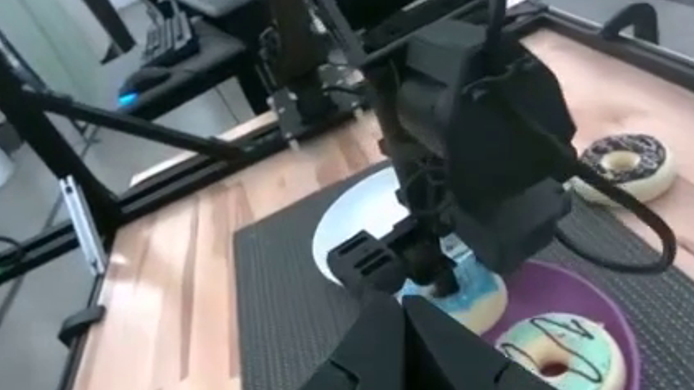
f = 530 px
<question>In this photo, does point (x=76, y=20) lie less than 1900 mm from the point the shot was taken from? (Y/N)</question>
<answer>N</answer>
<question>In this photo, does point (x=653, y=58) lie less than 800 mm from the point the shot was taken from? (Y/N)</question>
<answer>Y</answer>
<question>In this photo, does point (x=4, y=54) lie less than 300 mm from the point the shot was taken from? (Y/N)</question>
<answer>N</answer>
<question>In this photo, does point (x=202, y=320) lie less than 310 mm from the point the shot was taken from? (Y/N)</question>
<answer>N</answer>
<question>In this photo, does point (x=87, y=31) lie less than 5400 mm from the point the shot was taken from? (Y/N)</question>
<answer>Y</answer>
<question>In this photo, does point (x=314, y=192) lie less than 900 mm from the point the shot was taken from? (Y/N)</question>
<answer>Y</answer>
